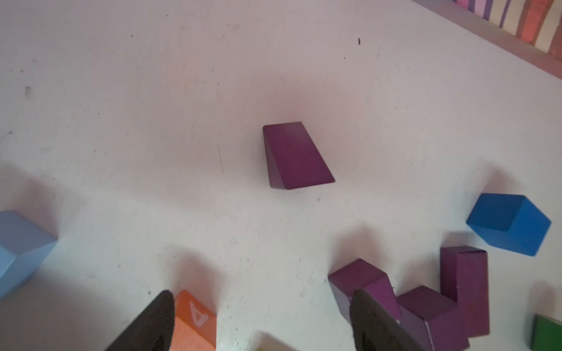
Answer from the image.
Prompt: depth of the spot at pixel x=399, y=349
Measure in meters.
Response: 0.069 meters

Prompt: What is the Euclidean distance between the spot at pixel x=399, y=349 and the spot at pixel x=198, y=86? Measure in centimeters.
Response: 16.0 centimeters

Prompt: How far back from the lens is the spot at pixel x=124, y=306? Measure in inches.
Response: 5.6 inches

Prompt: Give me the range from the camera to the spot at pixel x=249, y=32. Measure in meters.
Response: 0.165 meters

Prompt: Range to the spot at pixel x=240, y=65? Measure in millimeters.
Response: 163 millimeters

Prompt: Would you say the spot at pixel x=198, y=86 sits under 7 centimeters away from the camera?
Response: No

